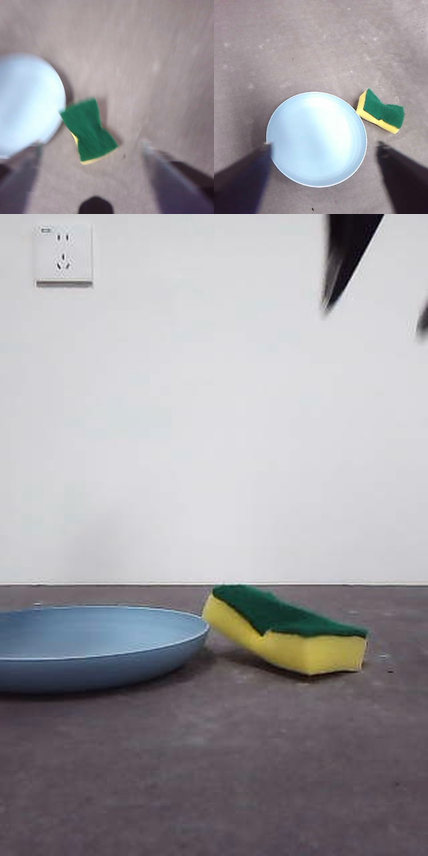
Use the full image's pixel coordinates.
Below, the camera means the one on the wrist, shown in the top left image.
the plate near (12,104) left or right of hand:
Left
forward end effector travel left to the cloth near (89,130):
7.0in
